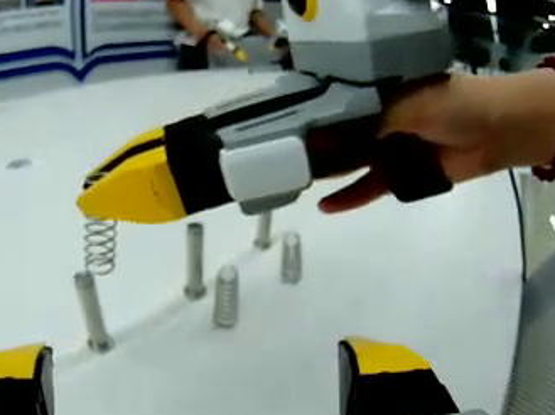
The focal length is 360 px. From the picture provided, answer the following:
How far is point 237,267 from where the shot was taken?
0.29 meters

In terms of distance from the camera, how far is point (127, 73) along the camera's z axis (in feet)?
7.46

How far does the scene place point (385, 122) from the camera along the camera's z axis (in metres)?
0.15

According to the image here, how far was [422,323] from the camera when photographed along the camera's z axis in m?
0.25

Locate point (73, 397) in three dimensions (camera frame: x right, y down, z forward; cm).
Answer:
(-10.6, 11.2, 15.7)

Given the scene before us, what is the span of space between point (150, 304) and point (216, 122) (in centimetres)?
14.1

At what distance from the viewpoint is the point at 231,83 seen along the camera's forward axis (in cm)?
109.3

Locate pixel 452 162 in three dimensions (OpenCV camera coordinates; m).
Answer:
(0.095, -0.021, 0.173)

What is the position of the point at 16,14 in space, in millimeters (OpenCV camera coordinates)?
(-1456, -1131, 1434)

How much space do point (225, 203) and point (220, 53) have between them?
1466 mm

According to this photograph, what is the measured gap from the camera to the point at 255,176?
0.13 metres

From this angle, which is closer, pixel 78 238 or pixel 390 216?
pixel 78 238

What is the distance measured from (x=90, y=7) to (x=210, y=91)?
163.5cm

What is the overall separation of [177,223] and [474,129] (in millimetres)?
272

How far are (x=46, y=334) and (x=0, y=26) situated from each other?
2152 mm

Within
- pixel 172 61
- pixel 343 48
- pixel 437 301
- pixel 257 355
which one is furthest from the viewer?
pixel 172 61

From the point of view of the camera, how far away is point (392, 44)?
0.409 feet

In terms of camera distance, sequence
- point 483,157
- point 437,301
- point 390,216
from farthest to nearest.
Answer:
1. point 390,216
2. point 437,301
3. point 483,157

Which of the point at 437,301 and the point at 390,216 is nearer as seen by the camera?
the point at 437,301

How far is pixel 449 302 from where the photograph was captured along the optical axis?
0.895 feet

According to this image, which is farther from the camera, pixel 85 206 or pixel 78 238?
pixel 78 238

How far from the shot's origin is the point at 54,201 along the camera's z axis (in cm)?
33.9

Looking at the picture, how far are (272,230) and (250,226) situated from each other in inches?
0.86
